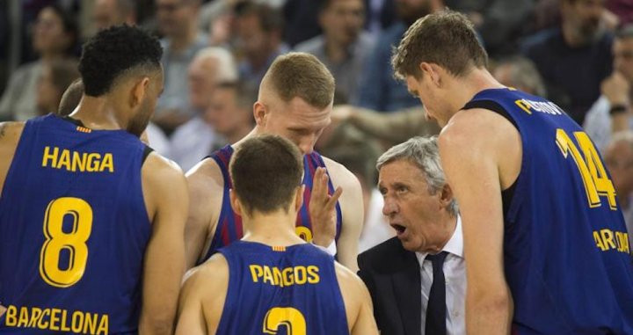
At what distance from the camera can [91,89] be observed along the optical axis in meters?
9.09

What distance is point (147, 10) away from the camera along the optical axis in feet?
80.7

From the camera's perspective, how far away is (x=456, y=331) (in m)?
9.49

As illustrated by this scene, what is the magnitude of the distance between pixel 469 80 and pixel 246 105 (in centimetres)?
964

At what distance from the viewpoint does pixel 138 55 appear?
912 cm

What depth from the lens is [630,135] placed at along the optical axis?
17.2m

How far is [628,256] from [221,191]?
1778 mm

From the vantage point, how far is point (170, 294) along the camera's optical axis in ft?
28.5

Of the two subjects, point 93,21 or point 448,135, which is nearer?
point 448,135

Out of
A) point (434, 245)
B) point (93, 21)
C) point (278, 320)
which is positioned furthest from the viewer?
point (93, 21)

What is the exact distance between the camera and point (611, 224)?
8883 mm

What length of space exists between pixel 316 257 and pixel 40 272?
106 cm

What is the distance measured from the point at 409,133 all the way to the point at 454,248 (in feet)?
29.2

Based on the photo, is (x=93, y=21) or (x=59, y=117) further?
(x=93, y=21)

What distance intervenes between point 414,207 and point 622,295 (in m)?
1.43

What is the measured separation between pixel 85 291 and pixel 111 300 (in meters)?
0.12

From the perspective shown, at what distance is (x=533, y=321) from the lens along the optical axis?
856cm

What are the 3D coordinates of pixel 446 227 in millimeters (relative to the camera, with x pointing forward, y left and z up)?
(10031, -575, -265)

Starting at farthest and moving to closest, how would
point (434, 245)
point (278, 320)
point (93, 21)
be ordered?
1. point (93, 21)
2. point (434, 245)
3. point (278, 320)

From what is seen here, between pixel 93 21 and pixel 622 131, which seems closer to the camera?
pixel 622 131

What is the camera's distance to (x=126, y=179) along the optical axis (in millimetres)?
8789

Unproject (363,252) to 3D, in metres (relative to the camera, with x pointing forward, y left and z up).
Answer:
(9.97, -0.21, -0.38)

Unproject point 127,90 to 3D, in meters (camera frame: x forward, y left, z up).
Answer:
(9.07, 0.76, 0.31)
